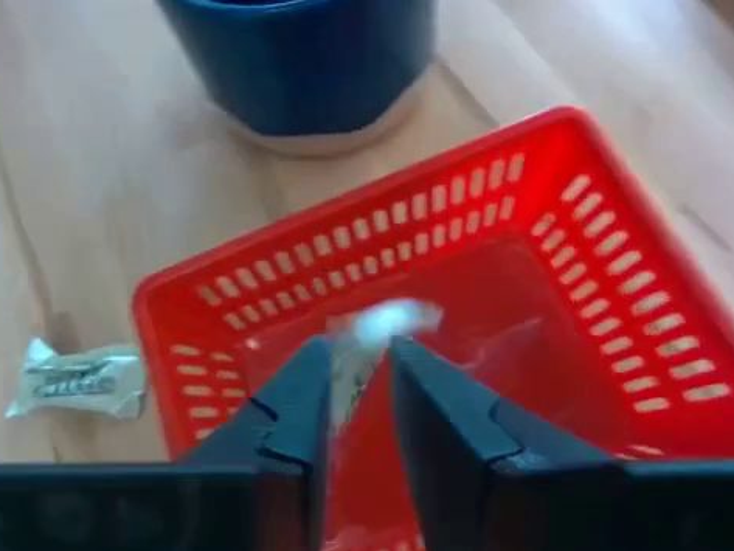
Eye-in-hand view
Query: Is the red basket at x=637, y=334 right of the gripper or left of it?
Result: right
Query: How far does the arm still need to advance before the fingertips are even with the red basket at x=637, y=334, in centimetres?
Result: 4.7
